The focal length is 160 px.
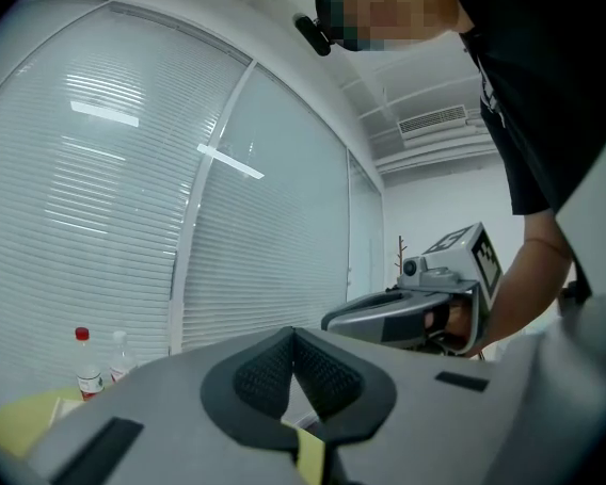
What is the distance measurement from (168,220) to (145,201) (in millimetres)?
96

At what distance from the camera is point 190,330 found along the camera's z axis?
0.436 meters

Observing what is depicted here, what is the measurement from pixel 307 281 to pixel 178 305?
2.185 feet

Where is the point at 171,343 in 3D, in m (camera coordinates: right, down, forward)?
(-0.423, 0.329, 0.369)

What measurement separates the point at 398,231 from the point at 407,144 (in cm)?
127.0

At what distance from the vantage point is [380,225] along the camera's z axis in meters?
2.173

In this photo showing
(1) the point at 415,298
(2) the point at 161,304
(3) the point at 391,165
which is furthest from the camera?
(3) the point at 391,165

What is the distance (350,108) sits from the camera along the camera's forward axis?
73.64 inches

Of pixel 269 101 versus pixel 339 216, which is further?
pixel 339 216

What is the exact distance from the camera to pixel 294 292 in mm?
837

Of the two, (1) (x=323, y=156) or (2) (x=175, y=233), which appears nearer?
(2) (x=175, y=233)

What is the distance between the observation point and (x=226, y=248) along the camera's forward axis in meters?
0.581

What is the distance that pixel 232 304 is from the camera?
22.50 inches

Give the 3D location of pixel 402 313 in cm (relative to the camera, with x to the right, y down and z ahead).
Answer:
(7.6, 5.3, 10.5)

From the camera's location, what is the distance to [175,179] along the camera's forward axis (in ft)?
1.456

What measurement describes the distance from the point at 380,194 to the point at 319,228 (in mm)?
1799

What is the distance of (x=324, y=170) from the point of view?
1.181 meters

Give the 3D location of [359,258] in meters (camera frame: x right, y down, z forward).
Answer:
(0.535, 0.150, 1.495)

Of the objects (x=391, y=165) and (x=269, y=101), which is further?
(x=391, y=165)

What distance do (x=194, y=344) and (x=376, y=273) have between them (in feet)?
6.294

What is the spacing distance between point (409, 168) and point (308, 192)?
231.8cm

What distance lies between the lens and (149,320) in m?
0.346

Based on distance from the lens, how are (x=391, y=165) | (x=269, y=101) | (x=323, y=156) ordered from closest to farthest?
(x=269, y=101) < (x=323, y=156) < (x=391, y=165)
